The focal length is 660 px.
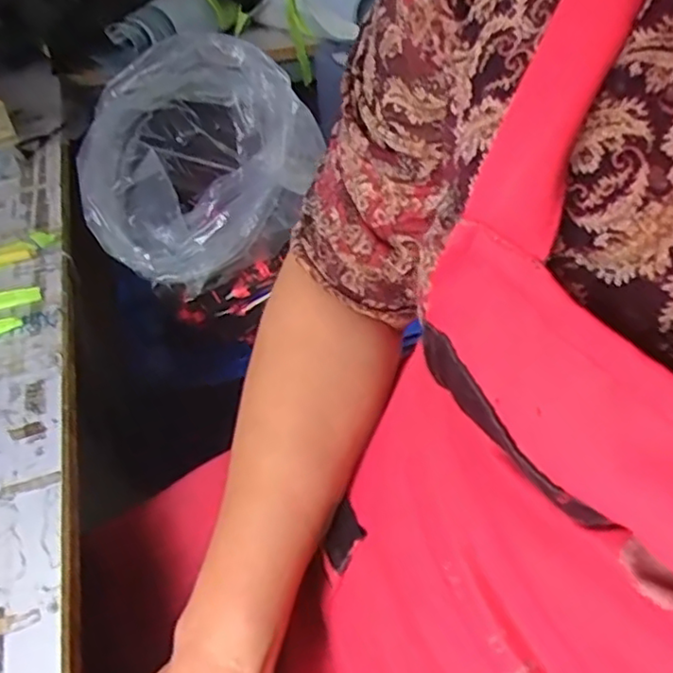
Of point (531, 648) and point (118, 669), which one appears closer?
point (531, 648)

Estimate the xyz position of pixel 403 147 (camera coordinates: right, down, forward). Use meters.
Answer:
(0.027, -0.076, 0.267)

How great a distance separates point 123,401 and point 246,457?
435mm

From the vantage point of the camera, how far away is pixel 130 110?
2.372ft

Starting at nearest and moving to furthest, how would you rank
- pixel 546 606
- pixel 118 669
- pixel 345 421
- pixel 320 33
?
pixel 546 606, pixel 345 421, pixel 118 669, pixel 320 33

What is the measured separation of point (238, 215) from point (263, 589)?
1.295 feet

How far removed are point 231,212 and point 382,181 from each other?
367 millimetres

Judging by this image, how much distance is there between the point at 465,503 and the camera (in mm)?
260

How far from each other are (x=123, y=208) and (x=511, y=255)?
58.6 centimetres

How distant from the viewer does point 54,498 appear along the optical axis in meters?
0.414

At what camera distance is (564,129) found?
17.8 cm

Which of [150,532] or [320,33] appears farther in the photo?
[320,33]

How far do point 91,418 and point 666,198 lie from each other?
0.679 metres

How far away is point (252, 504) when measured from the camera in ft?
1.130

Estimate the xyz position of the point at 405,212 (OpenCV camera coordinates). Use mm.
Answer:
(30, -54, 289)

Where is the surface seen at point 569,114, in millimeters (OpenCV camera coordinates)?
(62, -59, 177)

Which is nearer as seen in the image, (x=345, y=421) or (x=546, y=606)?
(x=546, y=606)

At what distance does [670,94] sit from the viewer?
17.3 cm

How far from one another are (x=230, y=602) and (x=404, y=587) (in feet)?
0.287

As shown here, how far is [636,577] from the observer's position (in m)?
0.203

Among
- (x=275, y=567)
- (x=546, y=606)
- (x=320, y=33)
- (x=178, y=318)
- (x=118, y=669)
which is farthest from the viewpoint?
(x=320, y=33)

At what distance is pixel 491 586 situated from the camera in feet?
0.796

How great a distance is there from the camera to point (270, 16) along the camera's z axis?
4.330ft
